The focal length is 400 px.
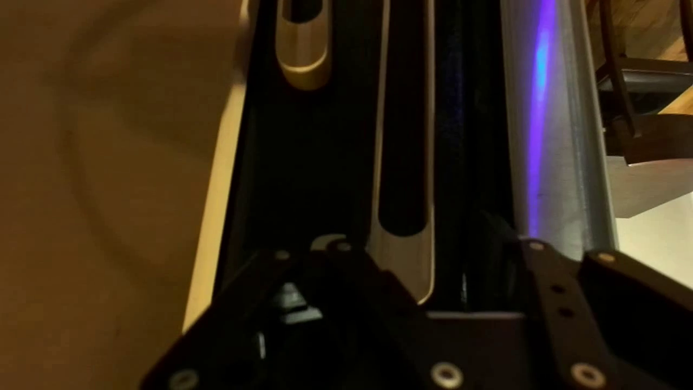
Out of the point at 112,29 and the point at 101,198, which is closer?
the point at 101,198

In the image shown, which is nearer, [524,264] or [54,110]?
[524,264]

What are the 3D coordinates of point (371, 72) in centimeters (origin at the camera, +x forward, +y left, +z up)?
(20.3, -1.2, 6.3)

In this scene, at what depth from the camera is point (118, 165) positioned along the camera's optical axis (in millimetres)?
171

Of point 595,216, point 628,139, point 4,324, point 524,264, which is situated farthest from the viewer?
point 628,139

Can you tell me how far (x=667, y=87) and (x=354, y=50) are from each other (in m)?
2.263

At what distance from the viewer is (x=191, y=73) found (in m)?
0.184

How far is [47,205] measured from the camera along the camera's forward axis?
0.167 m

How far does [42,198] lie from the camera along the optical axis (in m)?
0.168

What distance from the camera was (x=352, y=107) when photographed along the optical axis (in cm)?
19.6

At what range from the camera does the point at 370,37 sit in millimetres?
209

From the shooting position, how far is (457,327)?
9.2 cm

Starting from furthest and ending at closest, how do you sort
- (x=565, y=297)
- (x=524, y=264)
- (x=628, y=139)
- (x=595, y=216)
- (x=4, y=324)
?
(x=628, y=139), (x=595, y=216), (x=4, y=324), (x=524, y=264), (x=565, y=297)

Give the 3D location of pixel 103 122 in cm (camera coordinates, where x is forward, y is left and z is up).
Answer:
(17.8, 11.1, 3.3)

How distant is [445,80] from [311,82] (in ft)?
0.229

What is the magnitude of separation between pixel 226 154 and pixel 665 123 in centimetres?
206.5

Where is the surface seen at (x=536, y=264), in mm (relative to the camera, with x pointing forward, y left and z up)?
(114, -54, -20)

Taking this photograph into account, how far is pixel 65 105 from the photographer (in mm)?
183

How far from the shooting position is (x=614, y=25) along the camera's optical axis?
81.62 inches

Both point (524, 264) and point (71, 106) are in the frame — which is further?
point (71, 106)

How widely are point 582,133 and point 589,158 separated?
13 millimetres

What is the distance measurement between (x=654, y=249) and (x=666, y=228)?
167 millimetres

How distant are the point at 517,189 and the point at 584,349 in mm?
118
